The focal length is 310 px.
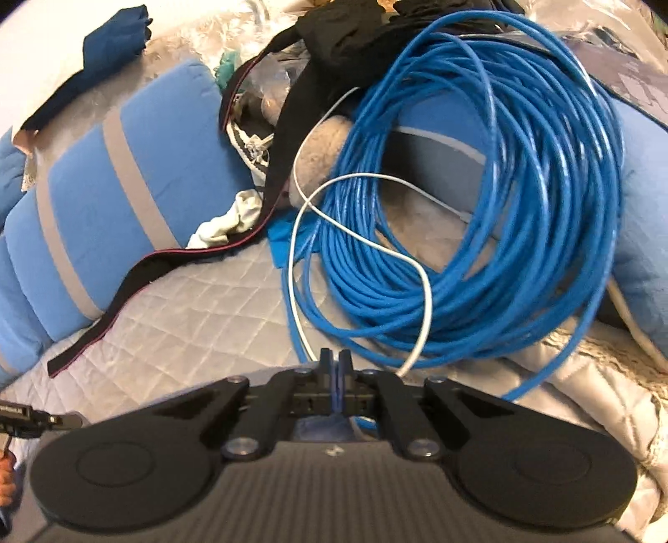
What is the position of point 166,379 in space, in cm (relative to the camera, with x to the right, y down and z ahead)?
(-17.4, 10.3, 28.0)

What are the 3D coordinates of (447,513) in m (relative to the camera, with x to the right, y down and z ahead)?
(0.018, 0.037, 0.037)

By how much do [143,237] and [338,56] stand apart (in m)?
0.410

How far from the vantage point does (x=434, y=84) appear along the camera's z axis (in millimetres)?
224

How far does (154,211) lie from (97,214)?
0.405ft

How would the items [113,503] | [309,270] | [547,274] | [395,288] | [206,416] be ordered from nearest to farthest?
1. [113,503]
2. [206,416]
3. [547,274]
4. [395,288]
5. [309,270]

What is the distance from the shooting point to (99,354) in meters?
0.393

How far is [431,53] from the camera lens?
0.661 ft

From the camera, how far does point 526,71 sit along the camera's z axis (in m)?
0.144

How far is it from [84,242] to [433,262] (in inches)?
22.46

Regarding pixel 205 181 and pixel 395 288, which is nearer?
pixel 395 288

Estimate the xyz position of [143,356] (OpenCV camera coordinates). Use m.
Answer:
(-0.233, 0.092, 0.326)

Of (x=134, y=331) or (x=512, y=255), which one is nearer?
(x=512, y=255)

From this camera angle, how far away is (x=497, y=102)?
6.01 inches

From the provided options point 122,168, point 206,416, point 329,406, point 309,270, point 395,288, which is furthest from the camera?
point 122,168

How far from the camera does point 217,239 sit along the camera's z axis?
430mm

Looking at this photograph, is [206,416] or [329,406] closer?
[206,416]

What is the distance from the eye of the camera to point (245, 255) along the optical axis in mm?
418

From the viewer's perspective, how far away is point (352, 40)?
27.4 cm

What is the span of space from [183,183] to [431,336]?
1.452 ft

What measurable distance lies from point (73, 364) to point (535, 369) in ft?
2.160

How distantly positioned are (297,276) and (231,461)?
281 mm

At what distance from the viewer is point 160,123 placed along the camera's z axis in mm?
415
